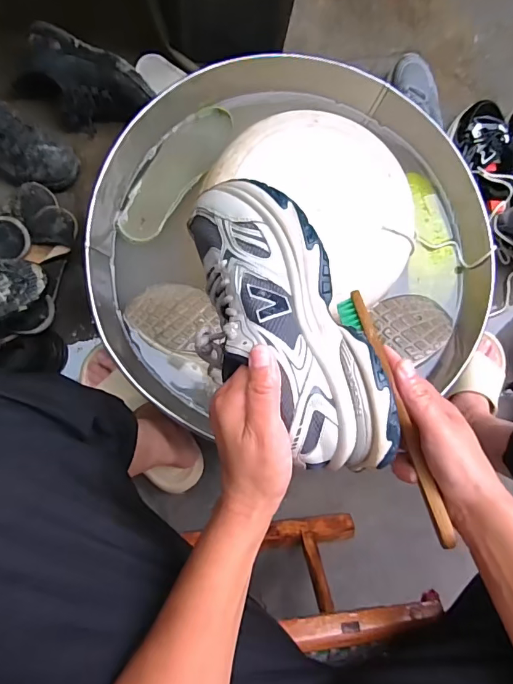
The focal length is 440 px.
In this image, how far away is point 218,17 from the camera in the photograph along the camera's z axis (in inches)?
32.98

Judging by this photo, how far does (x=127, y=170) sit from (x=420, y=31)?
0.716m

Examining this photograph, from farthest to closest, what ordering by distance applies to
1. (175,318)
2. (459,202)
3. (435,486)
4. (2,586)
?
(459,202) > (175,318) > (435,486) > (2,586)

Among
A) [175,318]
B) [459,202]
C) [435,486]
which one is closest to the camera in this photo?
[435,486]

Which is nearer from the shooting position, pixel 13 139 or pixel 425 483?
pixel 425 483

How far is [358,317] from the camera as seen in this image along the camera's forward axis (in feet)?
1.438

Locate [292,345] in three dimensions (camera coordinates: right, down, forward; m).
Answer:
(0.027, 0.003, 0.324)

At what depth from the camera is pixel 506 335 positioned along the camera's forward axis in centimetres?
85.3

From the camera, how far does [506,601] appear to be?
311 mm

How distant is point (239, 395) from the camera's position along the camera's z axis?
30.2 cm

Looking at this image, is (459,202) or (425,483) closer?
(425,483)

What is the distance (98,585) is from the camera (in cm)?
30.4

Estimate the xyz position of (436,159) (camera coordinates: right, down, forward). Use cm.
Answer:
(29.5, -30.0, 71.0)

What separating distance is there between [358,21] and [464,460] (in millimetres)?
944

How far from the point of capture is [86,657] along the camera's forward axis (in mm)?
293

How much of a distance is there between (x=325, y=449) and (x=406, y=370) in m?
0.090

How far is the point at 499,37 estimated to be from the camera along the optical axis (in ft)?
3.194

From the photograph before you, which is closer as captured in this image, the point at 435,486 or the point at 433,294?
the point at 435,486

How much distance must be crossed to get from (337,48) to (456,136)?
304 mm

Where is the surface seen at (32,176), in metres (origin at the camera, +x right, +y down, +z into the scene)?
(-0.382, -0.283, 0.743)

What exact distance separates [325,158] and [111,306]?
373 mm

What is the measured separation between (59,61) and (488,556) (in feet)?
2.929

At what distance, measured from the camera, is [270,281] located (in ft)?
1.132
